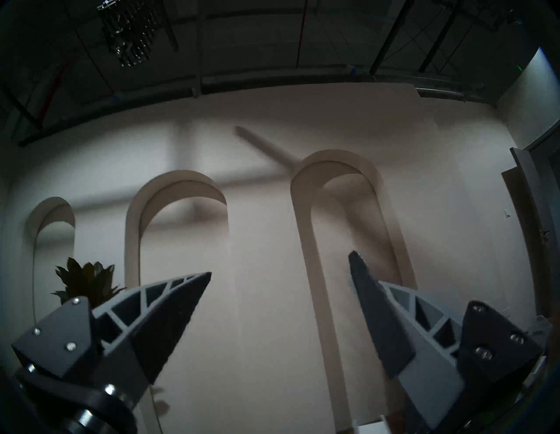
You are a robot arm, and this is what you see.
From the look of it, pixel column 145, row 179 is 1.6 m from the camera.
Pixel column 445, row 197 has a depth from the camera of 1.7 m.
Looking at pixel column 188, row 98 and pixel column 178, row 417, the one further back is pixel column 188, row 98.
Between pixel column 442, row 93 and pixel column 372, row 396, the more distant from the lens is pixel column 442, row 93.
Pixel column 178, row 417 lies at a distance from pixel column 145, row 179 of about 1.9 m.
Pixel column 214, row 14 is at a depth of 2.5 m.
